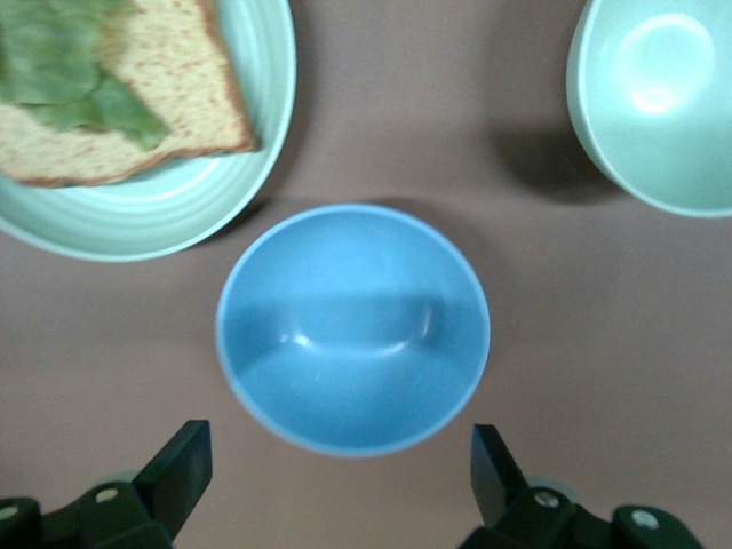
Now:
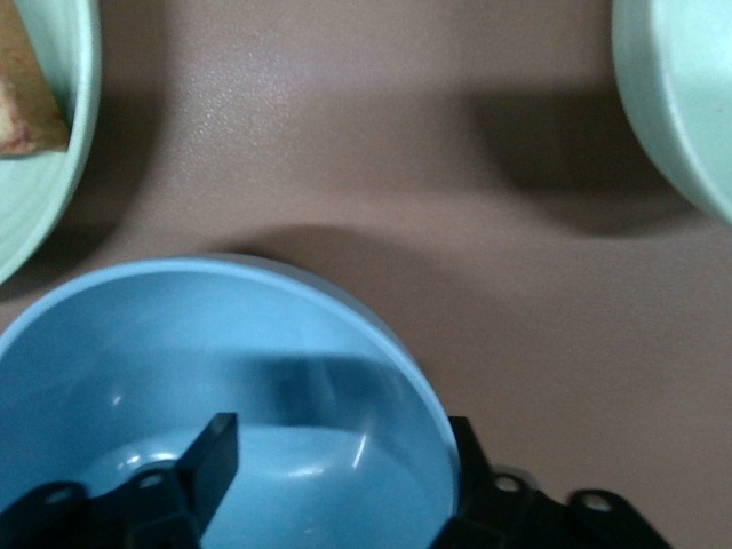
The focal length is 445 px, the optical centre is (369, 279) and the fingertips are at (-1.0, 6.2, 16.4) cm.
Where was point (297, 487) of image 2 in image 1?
[381, 364]
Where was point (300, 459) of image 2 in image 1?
[381, 347]
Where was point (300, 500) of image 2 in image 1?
[381, 370]
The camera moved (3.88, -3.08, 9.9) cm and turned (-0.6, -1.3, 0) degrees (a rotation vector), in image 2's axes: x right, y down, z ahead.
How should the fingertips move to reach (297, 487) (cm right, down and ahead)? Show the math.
In image 1: (381, 364)
Lens distortion: small
With the camera's turn undone = (381, 364) rotated by (0.6, 1.3, 0) degrees = (391, 359)
Parallax in y = 359 − 487 = -128 px
Pixels from centre = 359 − 279 = 80 px
Depth = (focal length × move down − pixels from centre × move ahead) ÷ parallax = (445 × (-3.08) − 80 × 9.9) ÷ (-128) = (-1370.6 − 792) ÷ (-128) = -2162.6 ÷ (-128) = 16.9 cm
Right of the camera = (x − centre x) × depth ÷ focal length = (297 − 369) × 16.9 ÷ 445 = -2.7 cm
Down from the camera = (y − centre y) × depth ÷ focal length = (487 − 279) × 16.9 ÷ 445 = 7.9 cm
From the fingertips = (right, down, depth) − fingertips = (-2.7, 7.9, 16.9) − (-1.0, 6.2, 16.4) = (-1.7, 1.7, 0.5) cm
Between the fingers? maybe
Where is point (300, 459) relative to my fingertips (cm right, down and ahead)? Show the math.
In image 1: (381, 347)
Lens distortion: small
With the camera's turn undone = (381, 347) rotated by (0.6, 1.3, 0) degrees = (391, 342)
Parallax in y = 342 − 459 = -117 px
Pixels from centre = 342 − 279 = 63 px
Depth = (focal length × move down − pixels from centre × move ahead) ÷ parallax = (445 × (-3.08) − 63 × 9.9) ÷ (-117) = (-1370.6 − 623.7) ÷ (-117) = -1994.3 ÷ (-117) = 17.0 cm
Right of the camera = (x − centre x) × depth ÷ focal length = (300 − 369) × 17.0 ÷ 445 = -2.6 cm
Down from the camera = (y − centre y) × depth ÷ focal length = (459 − 279) × 17.0 ÷ 445 = 6.9 cm
From the fingertips = (right, down, depth) − fingertips = (-2.6, 6.9, 17.0) − (-1.0, 6.2, 16.4) = (-1.6, 0.7, 0.6) cm
Between the fingers? maybe
